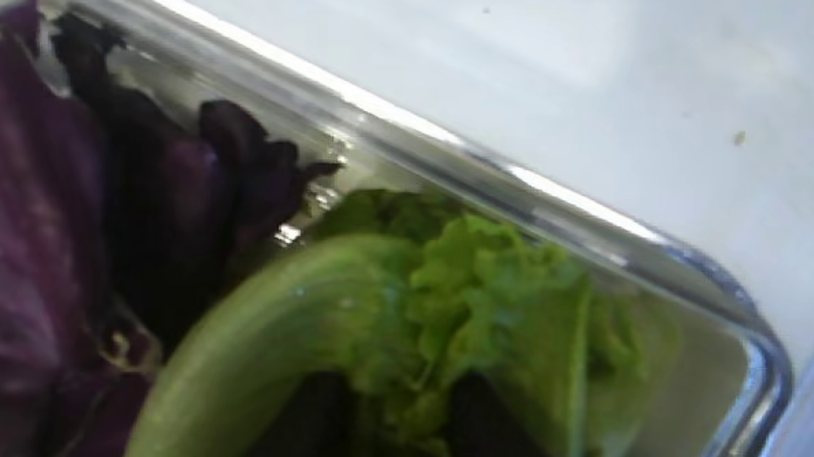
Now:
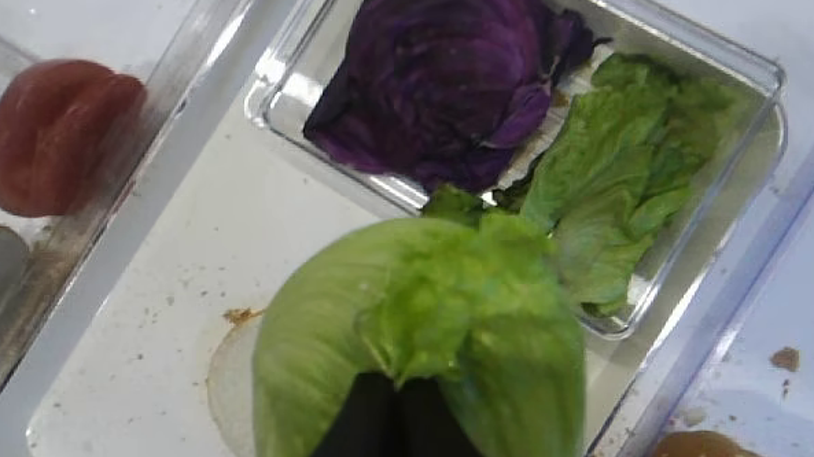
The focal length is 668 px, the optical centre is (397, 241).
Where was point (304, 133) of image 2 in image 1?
out of view
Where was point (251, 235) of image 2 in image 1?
out of view
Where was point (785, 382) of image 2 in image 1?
out of view
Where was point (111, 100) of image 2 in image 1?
out of view
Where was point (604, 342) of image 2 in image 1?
out of view
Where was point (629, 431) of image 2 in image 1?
out of view
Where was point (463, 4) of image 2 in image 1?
out of view
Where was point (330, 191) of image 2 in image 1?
out of view
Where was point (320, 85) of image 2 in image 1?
out of view
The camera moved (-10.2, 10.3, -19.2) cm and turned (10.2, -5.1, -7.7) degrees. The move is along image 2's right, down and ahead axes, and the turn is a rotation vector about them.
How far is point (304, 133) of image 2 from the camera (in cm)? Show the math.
Match in image 1: out of view, so can't triangulate
Depth ≈ 33.8 cm
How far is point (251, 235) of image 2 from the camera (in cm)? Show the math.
Match in image 1: out of view, so can't triangulate
Depth ≈ 35.4 cm
